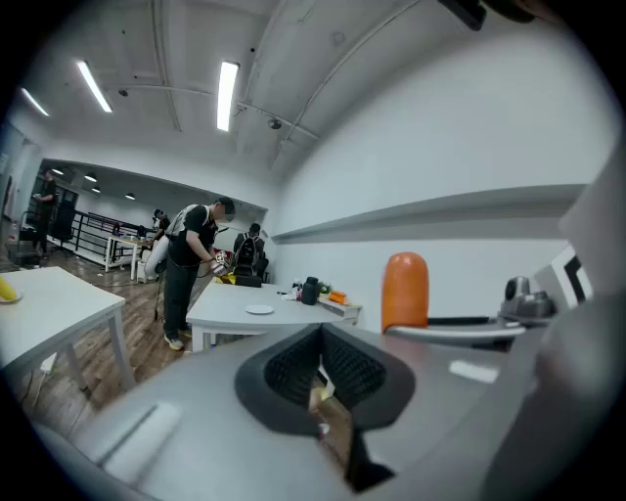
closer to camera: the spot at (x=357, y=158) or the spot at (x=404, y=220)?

spot at (x=404, y=220)

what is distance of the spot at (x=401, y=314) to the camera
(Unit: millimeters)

109

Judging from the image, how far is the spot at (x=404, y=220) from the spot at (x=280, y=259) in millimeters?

2209

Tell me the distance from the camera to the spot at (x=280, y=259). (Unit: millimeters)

2661

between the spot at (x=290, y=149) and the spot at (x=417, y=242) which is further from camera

spot at (x=290, y=149)

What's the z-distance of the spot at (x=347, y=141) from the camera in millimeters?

1325

